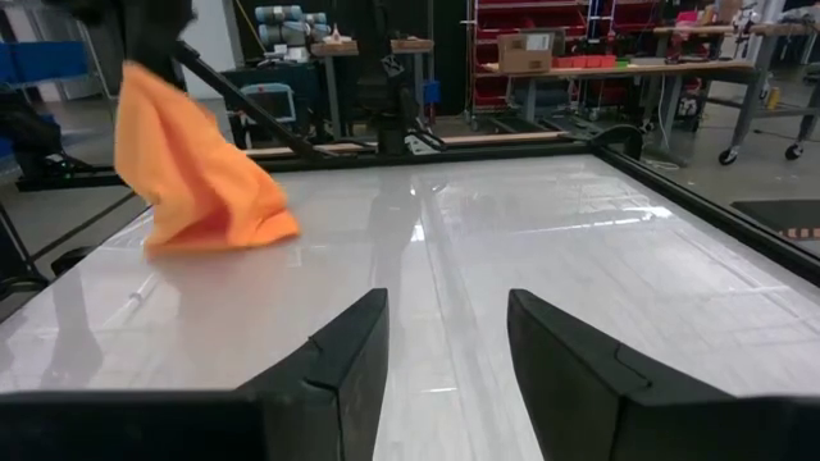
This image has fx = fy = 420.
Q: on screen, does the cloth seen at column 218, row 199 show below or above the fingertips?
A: above
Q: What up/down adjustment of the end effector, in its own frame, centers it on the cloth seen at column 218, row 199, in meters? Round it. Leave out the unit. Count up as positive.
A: -0.07
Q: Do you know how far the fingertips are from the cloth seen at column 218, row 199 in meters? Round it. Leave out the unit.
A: 0.40
